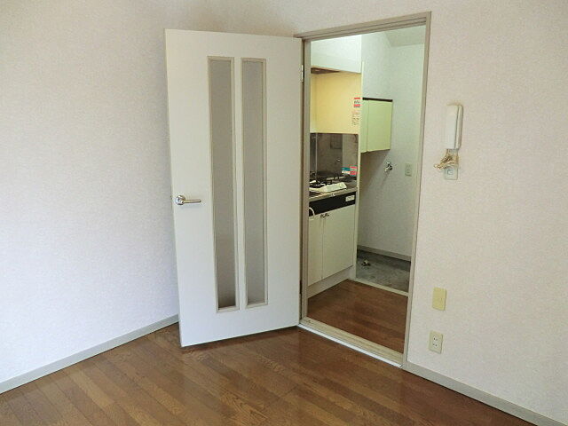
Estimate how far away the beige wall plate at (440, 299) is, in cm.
222.6
